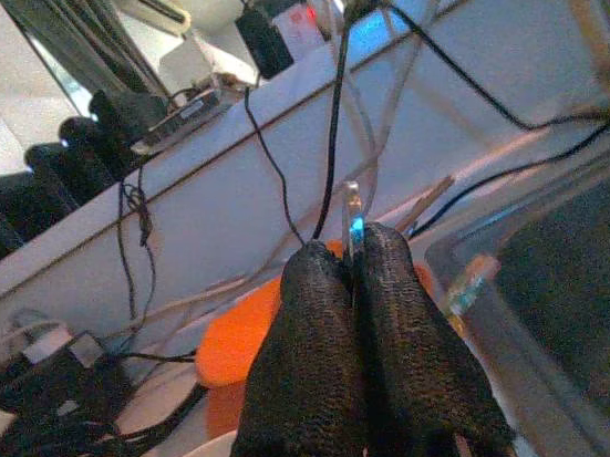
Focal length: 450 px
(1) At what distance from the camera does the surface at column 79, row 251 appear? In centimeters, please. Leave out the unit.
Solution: 55.5
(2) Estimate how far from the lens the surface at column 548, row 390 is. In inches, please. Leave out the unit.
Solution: 9.0
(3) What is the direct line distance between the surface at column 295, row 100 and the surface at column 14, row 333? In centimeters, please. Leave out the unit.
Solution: 45.4
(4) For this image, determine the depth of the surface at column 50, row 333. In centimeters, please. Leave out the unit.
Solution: 52.0
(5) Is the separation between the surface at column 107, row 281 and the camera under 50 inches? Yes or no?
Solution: yes
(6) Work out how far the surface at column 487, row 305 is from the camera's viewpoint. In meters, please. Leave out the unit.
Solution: 0.323
